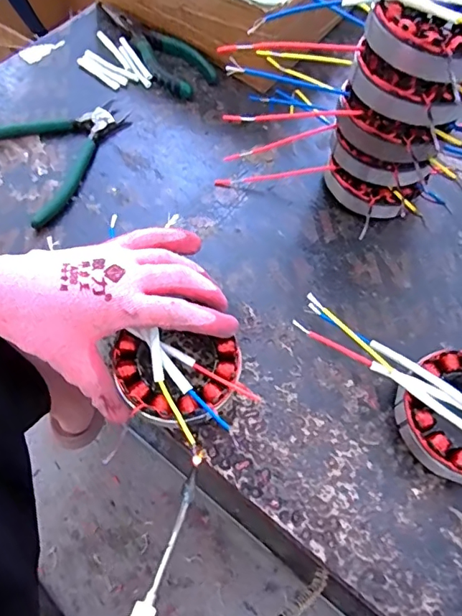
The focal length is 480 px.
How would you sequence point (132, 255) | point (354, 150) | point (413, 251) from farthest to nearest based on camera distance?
1. point (413, 251)
2. point (354, 150)
3. point (132, 255)

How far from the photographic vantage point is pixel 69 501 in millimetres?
830

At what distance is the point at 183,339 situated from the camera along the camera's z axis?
36.8cm

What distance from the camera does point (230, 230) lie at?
1.367ft

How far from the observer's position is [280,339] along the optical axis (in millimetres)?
375

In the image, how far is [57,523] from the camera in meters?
0.804

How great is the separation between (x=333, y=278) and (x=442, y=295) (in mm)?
89

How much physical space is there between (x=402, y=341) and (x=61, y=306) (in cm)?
25.3

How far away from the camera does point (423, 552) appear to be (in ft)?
1.034

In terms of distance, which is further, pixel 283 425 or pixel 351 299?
pixel 351 299

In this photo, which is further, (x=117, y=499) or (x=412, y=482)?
(x=117, y=499)

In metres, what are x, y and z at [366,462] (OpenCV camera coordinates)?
(0.092, 0.105, 0.338)

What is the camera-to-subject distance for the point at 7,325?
0.282 m

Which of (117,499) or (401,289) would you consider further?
(117,499)

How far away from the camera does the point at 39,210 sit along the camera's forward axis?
400 millimetres

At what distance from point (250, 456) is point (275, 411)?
3.6 centimetres

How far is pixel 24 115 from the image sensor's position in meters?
0.455

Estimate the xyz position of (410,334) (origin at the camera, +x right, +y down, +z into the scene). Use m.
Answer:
(0.139, 0.020, 0.383)

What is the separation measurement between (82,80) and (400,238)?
0.343 metres

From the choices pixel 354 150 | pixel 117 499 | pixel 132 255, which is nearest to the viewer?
pixel 132 255

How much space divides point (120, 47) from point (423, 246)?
360mm

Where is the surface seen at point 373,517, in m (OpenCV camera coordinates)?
(0.093, 0.137, 0.323)

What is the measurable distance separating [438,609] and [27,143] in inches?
18.82
